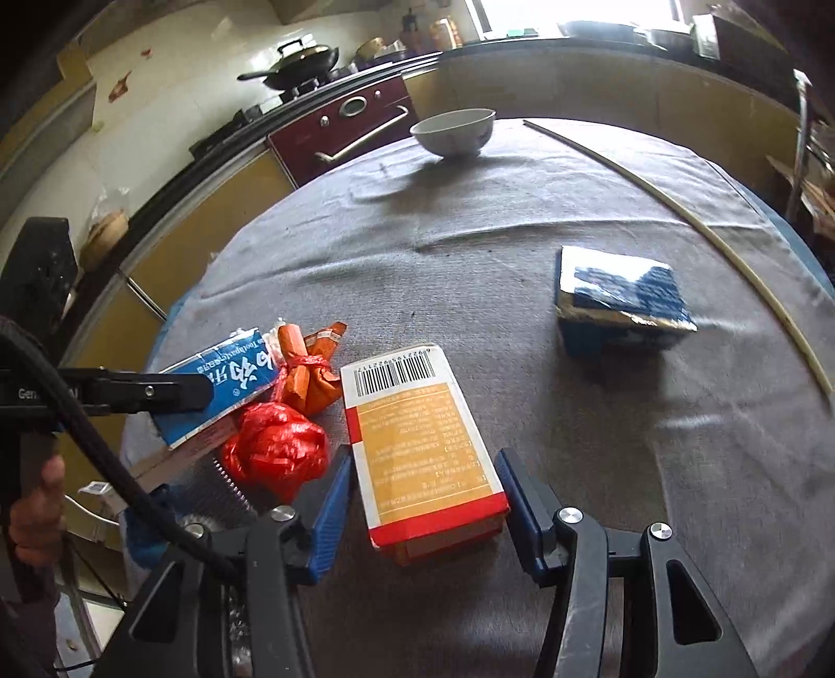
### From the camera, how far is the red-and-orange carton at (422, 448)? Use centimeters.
11cm

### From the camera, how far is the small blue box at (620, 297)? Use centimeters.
13cm

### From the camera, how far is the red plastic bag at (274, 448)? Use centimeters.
14cm

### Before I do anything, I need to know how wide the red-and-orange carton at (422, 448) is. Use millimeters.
44mm

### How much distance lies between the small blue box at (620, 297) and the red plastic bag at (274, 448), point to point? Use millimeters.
179mm

